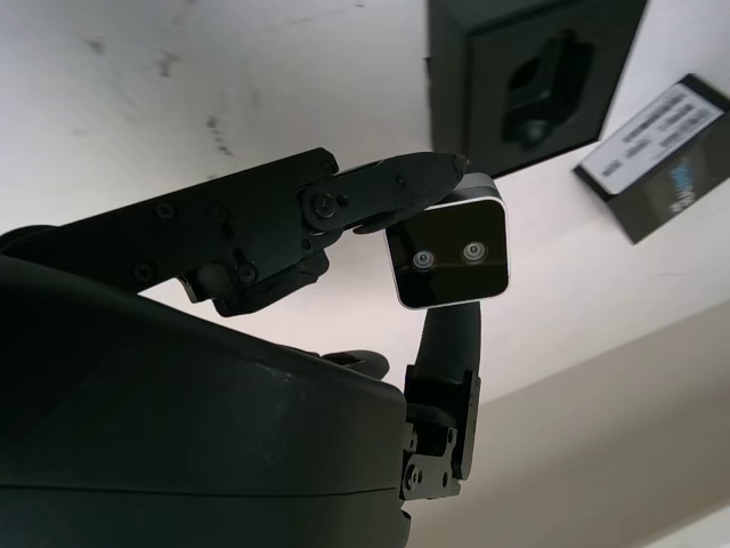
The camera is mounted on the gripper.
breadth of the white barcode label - 3 cm
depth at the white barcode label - 28 cm
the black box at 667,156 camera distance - 28 cm
